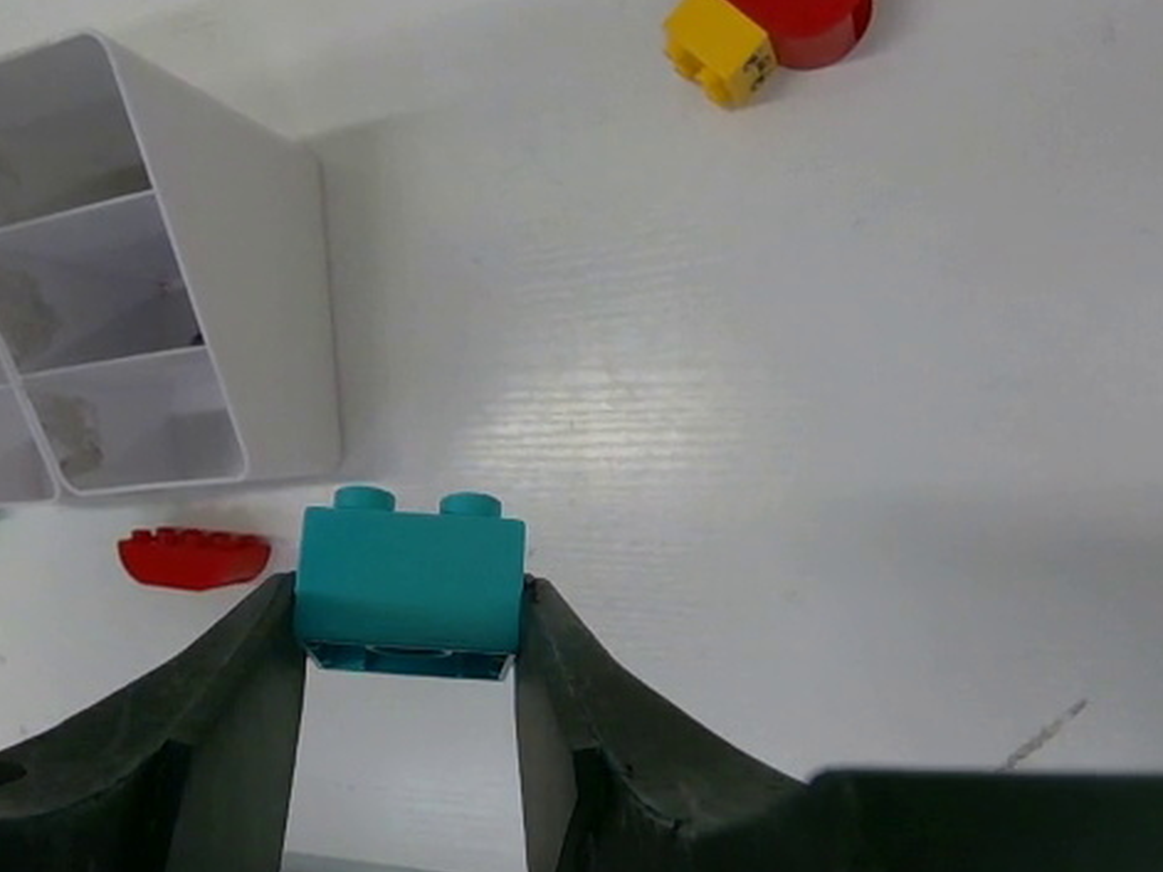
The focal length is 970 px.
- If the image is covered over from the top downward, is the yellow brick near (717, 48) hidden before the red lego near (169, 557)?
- yes
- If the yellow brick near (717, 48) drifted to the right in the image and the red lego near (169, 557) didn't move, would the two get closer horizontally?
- no
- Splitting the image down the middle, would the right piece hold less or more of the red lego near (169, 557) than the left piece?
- less
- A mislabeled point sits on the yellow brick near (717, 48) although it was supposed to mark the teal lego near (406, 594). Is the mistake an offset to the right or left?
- right
